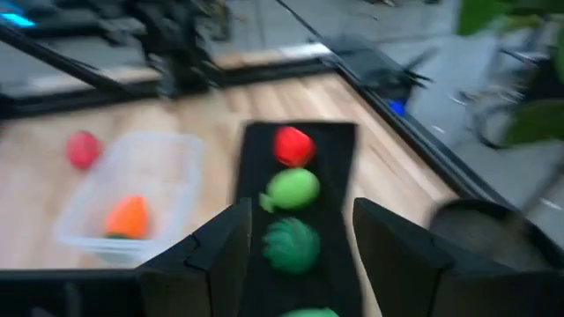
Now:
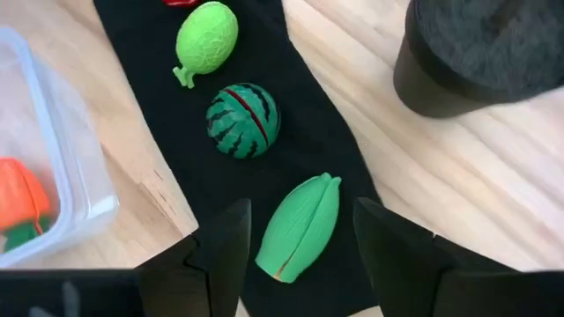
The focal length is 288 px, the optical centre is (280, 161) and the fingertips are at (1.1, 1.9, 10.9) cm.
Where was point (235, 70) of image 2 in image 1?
[304, 215]
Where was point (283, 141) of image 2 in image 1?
[313, 274]
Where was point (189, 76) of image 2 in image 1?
[271, 204]
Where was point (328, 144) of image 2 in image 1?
[337, 286]
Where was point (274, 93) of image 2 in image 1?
[321, 239]
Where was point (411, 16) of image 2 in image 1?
[428, 222]
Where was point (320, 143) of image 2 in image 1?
[332, 283]
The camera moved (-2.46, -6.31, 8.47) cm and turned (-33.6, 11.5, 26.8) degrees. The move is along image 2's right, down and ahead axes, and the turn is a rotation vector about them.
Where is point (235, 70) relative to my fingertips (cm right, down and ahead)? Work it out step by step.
Match in image 1: (304, 215)
Lens distortion: small
With the camera's turn undone = (304, 215) rotated by (33.6, -11.5, -26.8) degrees = (227, 41)
Shift in y = 41 - 70 = -29 px
Pixels from centre = 41 - 161 = -120 px
Depth = (focal length * move down - pixels from centre * move ahead) / shift = (288 * (-6.31) - (-120) * 8.47) / (-29) = (-1817.28 - (-1016.4)) / (-29) = -800.88 / (-29) = 27.6 cm
Right of the camera = (x - centre x) * depth / focal length = (235 - 280) * 27.6 / 288 = -4.3 cm
Down from the camera = (y - centre y) * depth / focal length = (70 - 161) * 27.6 / 288 = -8.7 cm
From the fingertips = (right, down, depth) - fingertips = (-4.3, -8.7, 27.6) - (1.1, 1.9, 10.9) = (-5.4, -10.6, 16.7) cm
Between the fingers? no
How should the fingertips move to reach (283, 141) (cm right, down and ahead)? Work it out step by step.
Match in image 1: (313, 274)
Lens distortion: small
With the camera's turn undone = (313, 274) rotated by (33.6, -11.5, -26.8) degrees = (261, 92)
Shift in y = 92 - 141 = -49 px
Pixels from centre = 92 - 161 = -69 px
Depth = (focal length * move down - pixels from centre * move ahead) / shift = (288 * (-6.31) - (-69) * 8.47) / (-49) = (-1817.28 - (-584.43)) / (-49) = -1232.85 / (-49) = 25.2 cm
Right of the camera = (x - centre x) * depth / focal length = (283 - 280) * 25.2 / 288 = 0.3 cm
Down from the camera = (y - centre y) * depth / focal length = (141 - 161) * 25.2 / 288 = -1.8 cm
From the fingertips = (right, down, depth) - fingertips = (0.3, -1.8, 25.2) - (1.1, 1.9, 10.9) = (-0.8, -3.7, 14.3) cm
Between the fingers? no
